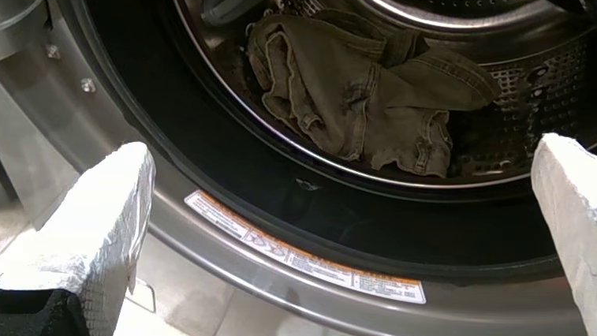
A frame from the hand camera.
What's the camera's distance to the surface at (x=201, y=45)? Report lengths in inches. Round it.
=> Close to 17 inches.
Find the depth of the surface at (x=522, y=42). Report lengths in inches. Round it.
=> The surface at (x=522, y=42) sits about 28 inches away.
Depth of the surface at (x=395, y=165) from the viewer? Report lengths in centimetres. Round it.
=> Approximately 56 centimetres.
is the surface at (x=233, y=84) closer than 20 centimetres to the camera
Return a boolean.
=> False
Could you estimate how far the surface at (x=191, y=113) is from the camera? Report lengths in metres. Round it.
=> Depth: 0.42 metres.
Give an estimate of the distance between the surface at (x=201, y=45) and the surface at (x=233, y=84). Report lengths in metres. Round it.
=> Looks like 0.05 metres.
